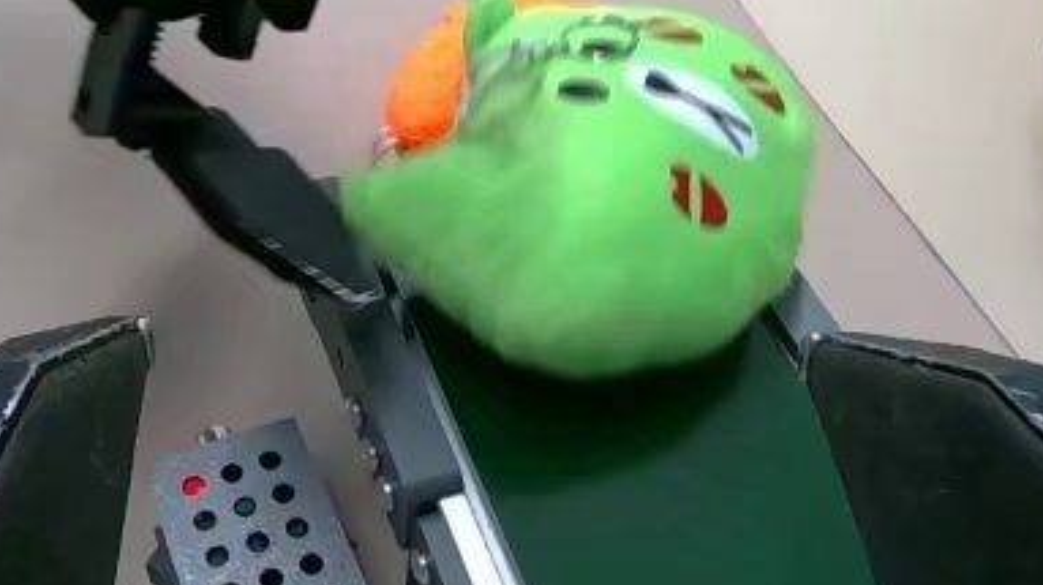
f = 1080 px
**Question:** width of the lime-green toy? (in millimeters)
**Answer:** roughly 82 millimetres

